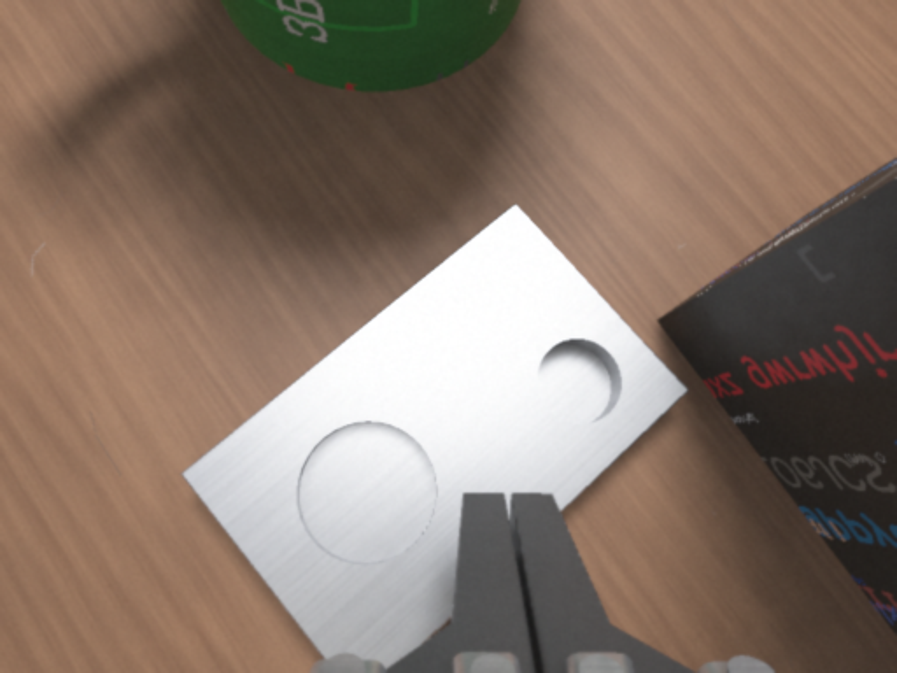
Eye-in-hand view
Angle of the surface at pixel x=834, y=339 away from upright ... 0 deg
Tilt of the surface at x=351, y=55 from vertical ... 2 deg
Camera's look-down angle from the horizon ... 77 deg
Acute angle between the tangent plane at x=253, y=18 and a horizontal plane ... 87 deg
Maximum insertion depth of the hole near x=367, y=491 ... 0.3 centimetres
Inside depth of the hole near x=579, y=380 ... 0.8 centimetres
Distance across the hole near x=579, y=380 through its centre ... 2.0 centimetres
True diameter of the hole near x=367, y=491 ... 3.0 centimetres
